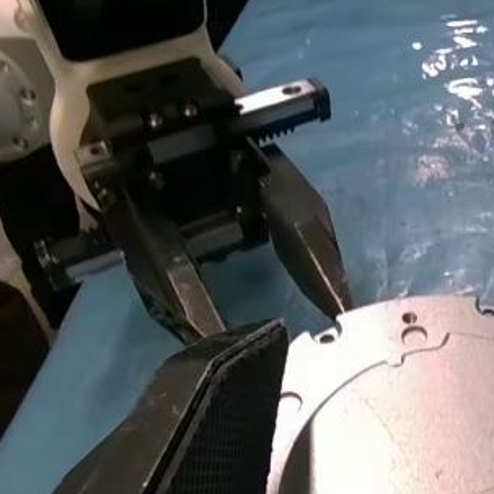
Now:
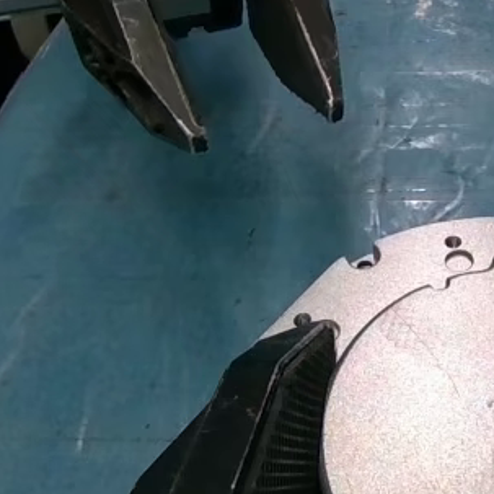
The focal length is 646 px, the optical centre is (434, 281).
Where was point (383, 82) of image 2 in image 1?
[383, 245]
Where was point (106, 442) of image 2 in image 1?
out of view
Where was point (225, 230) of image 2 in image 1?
hidden
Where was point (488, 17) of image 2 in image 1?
[469, 168]
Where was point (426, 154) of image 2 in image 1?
hidden
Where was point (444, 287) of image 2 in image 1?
moved
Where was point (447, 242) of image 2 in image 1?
moved
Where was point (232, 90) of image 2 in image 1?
[253, 275]
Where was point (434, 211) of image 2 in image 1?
hidden
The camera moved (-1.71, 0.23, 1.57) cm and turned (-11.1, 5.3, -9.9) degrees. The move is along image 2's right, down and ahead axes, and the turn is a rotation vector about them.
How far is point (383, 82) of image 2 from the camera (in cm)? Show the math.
In image 1: (383, 245)
Lens distortion: small
Corrected for the turn = (383, 245) rotated by (11.1, -5.3, 9.9) degrees = (338, 102)
Parallax in x = 338 - 383 = -45 px
Pixels from centre = 338 - 434 = -96 px
Depth = (focal length * move right - pixels from centre * move ahead) / parallax = (646 * (-1.71) - (-96) * 1.57) / (-45) = (-1104.66 - (-150.72)) / (-45) = -953.94 / (-45) = 21.2 cm
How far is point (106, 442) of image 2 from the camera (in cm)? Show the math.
In image 1: out of view, so can't triangulate
Depth by eye ~ 13.8 cm
